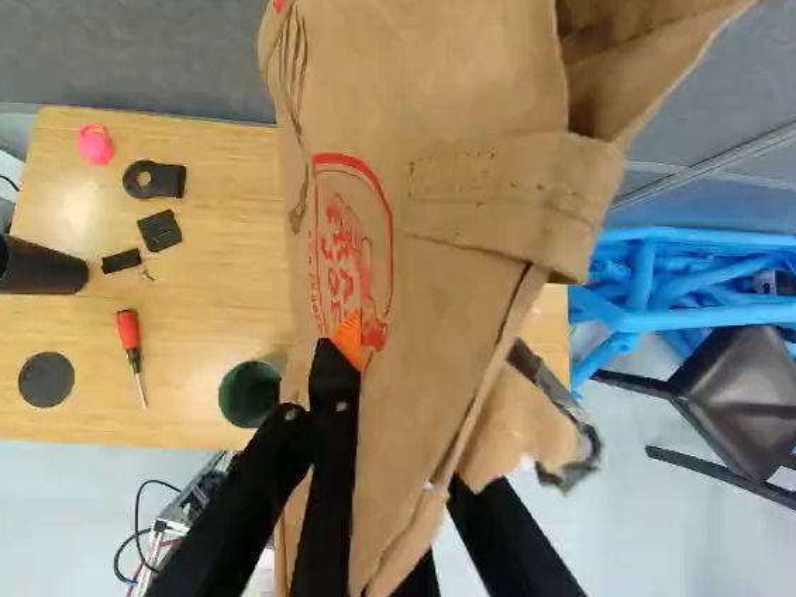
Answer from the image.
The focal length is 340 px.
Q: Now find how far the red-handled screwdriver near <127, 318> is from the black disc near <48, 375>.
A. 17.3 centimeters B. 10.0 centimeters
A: A. 17.3 centimeters
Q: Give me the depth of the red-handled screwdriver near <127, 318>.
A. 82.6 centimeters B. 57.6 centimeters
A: B. 57.6 centimeters
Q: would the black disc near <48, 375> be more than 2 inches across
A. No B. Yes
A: B. Yes
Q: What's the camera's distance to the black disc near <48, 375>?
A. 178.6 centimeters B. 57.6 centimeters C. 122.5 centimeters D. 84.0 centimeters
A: B. 57.6 centimeters
